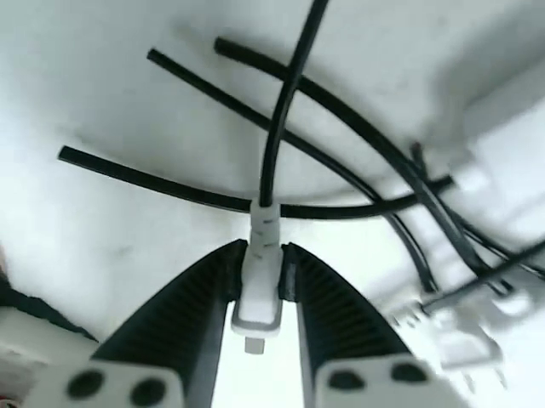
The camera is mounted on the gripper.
Point (240, 153) sits 12.4 centimetres from the camera.
In this image, the depth of point (114, 148) is roughly 12.6 centimetres.
Of point (116, 211) and point (272, 89), the one with the larger depth is point (116, 211).
The camera sees point (103, 294) at a depth of 15.8 centimetres.
From the lens, point (31, 59) is about 11.2 centimetres away.
